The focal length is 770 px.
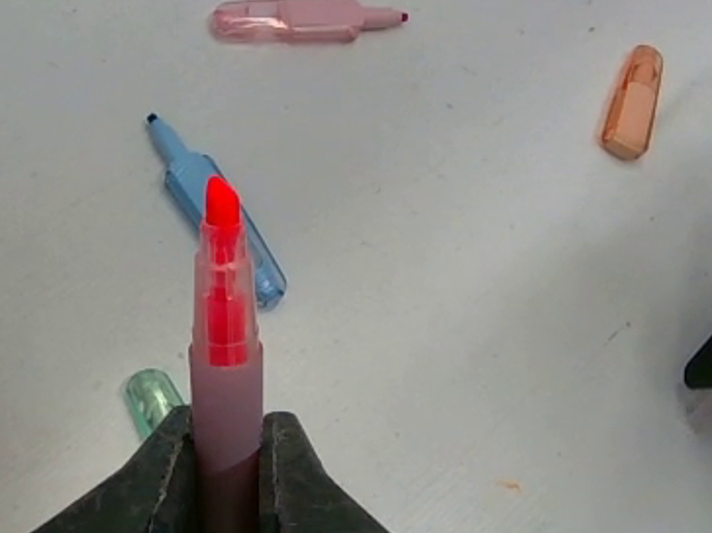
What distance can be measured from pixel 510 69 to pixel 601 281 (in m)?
0.141

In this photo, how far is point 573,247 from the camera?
45.0 centimetres

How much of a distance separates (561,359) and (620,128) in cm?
15.1

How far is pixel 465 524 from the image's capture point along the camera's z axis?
0.364 metres

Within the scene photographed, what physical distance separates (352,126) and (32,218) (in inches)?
7.06

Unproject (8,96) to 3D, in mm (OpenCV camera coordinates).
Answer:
(-175, -86, 379)

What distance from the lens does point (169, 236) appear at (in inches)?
14.80

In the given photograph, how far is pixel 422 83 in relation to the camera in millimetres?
465

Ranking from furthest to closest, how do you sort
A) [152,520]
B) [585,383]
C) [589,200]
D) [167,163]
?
[589,200] > [585,383] > [167,163] > [152,520]

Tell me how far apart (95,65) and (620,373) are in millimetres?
323

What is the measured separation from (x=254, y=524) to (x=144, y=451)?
24 mm

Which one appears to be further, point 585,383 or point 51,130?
point 585,383

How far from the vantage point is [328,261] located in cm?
39.8

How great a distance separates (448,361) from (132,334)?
0.519ft

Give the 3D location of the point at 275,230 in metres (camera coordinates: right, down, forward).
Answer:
(-0.042, -0.018, 0.396)

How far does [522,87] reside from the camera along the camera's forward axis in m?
0.487

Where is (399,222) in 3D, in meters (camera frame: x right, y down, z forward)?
(0.022, -0.023, 0.421)

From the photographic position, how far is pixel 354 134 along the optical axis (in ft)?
1.426

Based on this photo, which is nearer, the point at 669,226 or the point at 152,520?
the point at 152,520

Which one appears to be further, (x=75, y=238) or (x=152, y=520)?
(x=75, y=238)

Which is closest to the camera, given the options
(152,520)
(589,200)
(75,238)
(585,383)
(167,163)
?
(152,520)

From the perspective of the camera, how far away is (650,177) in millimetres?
489

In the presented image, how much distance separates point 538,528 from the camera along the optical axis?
0.375m
